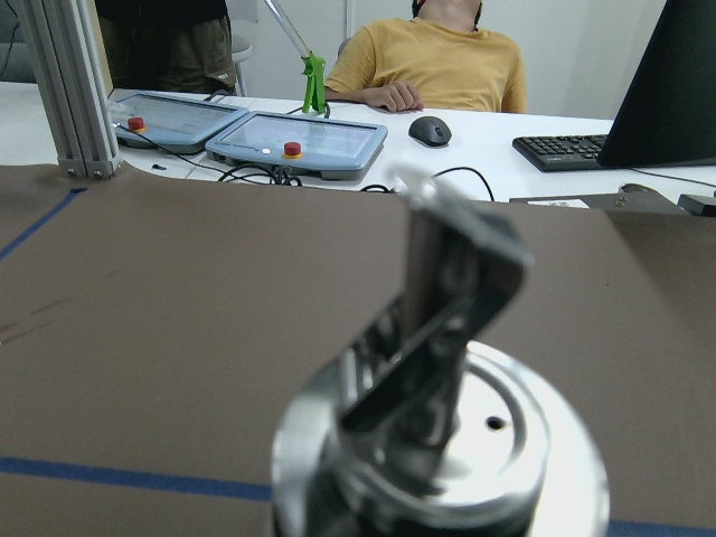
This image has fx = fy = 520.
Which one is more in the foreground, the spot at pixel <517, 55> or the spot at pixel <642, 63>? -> Going with the spot at pixel <642, 63>.
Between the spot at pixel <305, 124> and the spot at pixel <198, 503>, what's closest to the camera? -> The closer one is the spot at pixel <198, 503>.
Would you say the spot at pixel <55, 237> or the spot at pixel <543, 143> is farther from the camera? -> The spot at pixel <543, 143> is the more distant one.
